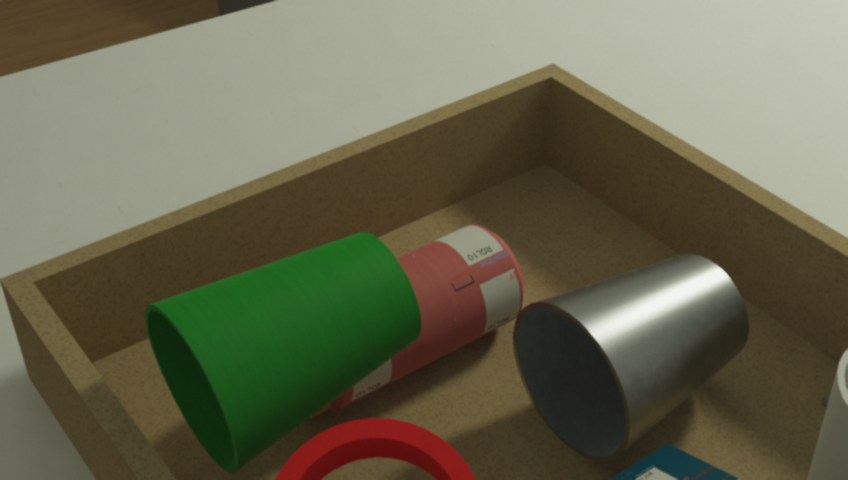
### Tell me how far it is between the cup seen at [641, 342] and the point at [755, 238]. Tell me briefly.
Around 15.8 cm.

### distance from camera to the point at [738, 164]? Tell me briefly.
Somewhere near 86.1 cm.

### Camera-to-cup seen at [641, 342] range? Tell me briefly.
I'd say 58.9 cm.

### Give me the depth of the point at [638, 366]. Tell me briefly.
Close to 58.4 cm.

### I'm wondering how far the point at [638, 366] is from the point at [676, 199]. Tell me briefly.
Close to 20.0 cm.

